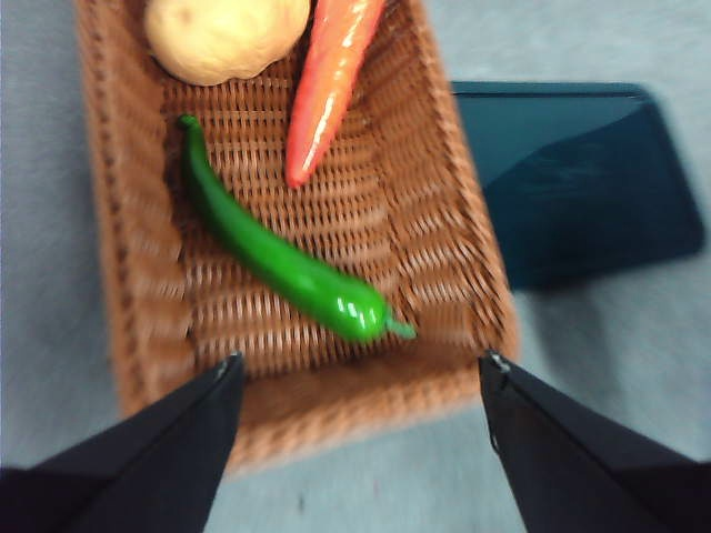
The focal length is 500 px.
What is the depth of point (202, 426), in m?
0.103
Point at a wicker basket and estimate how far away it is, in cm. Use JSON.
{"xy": [456, 238], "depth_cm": 29.2}
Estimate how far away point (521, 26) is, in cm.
44.6
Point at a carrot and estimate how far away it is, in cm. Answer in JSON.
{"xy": [330, 83], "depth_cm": 29.7}
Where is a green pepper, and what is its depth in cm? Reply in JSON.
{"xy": [283, 268], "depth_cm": 26.3}
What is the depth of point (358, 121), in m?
0.342
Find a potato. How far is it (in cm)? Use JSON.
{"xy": [224, 37], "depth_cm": 27.1}
